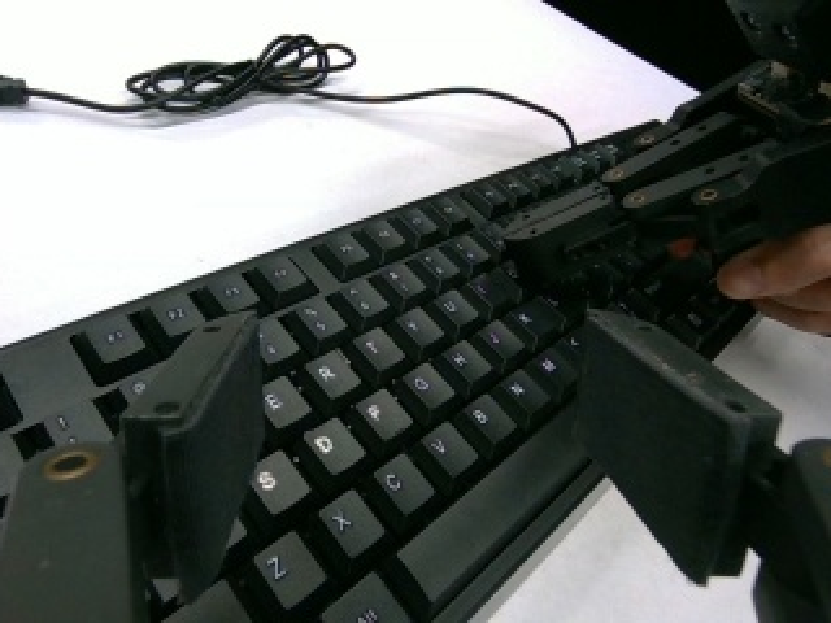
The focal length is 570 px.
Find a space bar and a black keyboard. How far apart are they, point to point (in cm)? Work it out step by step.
Space bar: pixel (440, 561), depth: about 14.3 cm
Black keyboard: pixel (424, 473), depth: about 16.2 cm
Difference in the image plane: about 1.7 cm
Depth difference = 16.2 - 14.3 = 1.9 cm
Distance = sqrt(difference in the image plane^2 + depth difference^2) = sqrt(1.7^2 + 1.9^2) = 2.5 cm
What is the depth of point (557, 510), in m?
0.17
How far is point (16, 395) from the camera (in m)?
0.14
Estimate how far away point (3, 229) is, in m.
0.20
